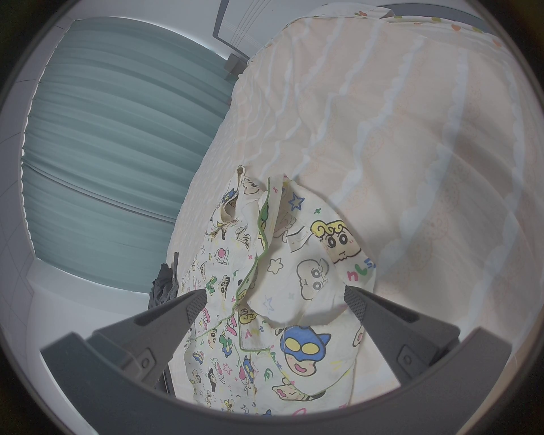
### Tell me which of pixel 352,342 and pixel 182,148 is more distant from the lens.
pixel 182,148

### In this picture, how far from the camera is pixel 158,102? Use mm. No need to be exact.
approx. 857 mm

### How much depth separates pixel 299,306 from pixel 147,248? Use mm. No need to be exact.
approx. 1393 mm

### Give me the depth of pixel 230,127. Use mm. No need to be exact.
approx. 641 mm

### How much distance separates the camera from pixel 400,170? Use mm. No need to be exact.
approx. 93 mm

